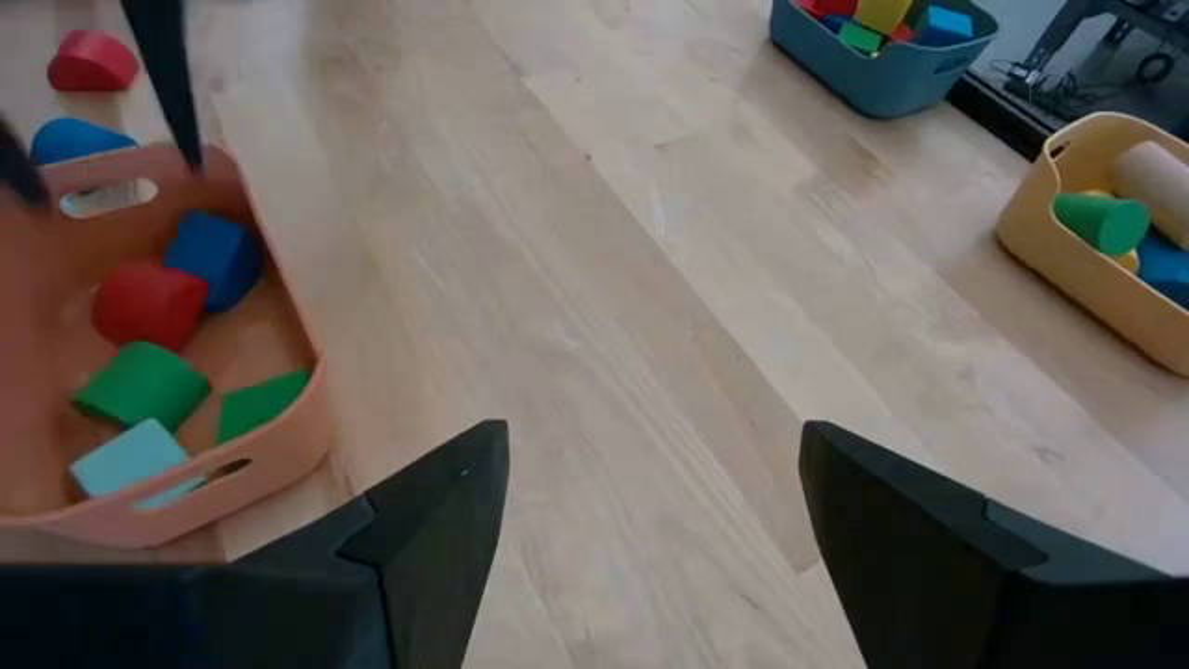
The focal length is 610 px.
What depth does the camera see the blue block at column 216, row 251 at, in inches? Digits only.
10.3
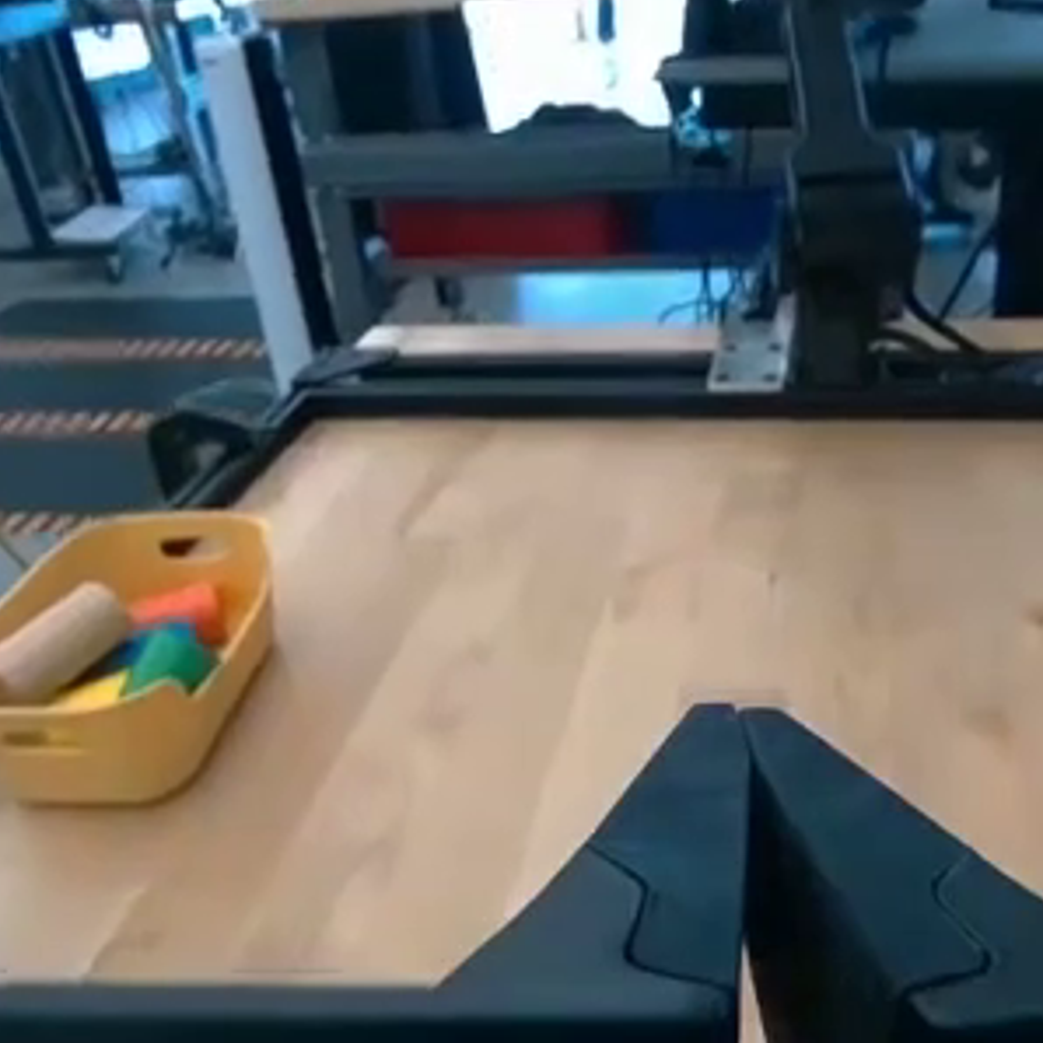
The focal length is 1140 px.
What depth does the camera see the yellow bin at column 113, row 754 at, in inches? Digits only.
17.5
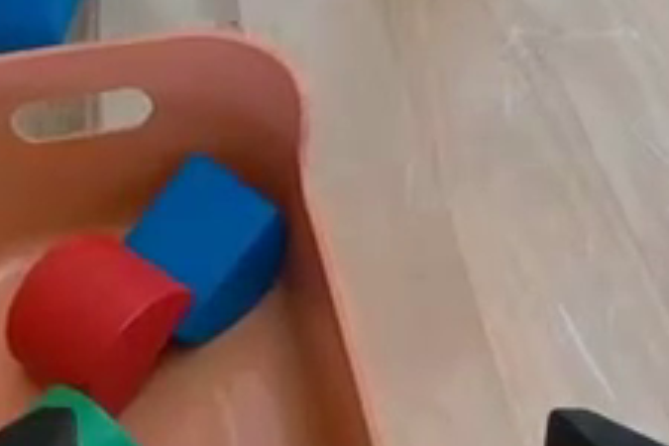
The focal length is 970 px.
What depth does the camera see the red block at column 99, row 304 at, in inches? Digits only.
8.3
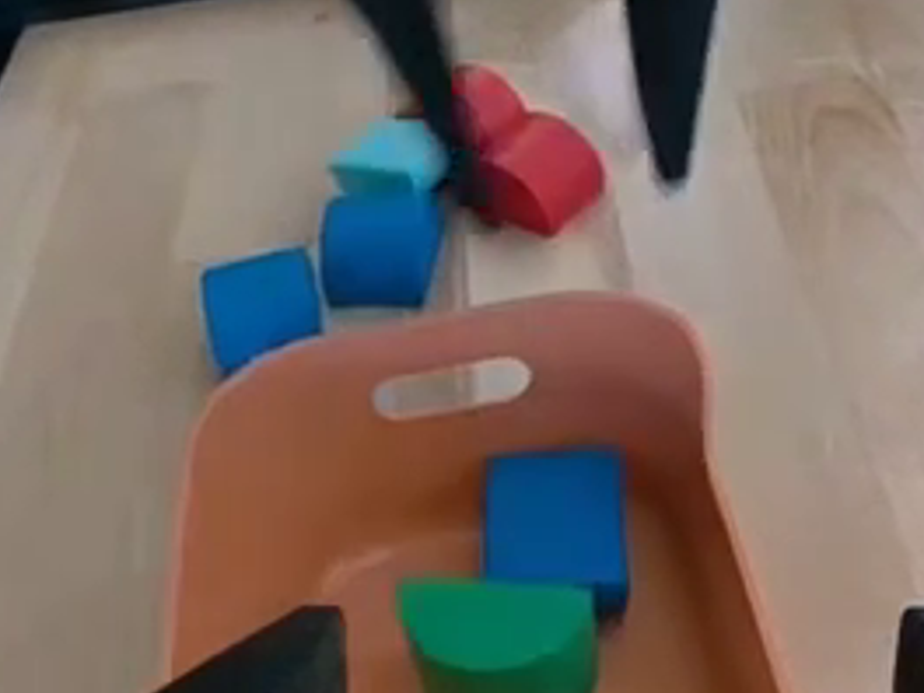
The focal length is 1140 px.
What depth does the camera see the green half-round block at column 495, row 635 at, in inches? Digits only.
8.7
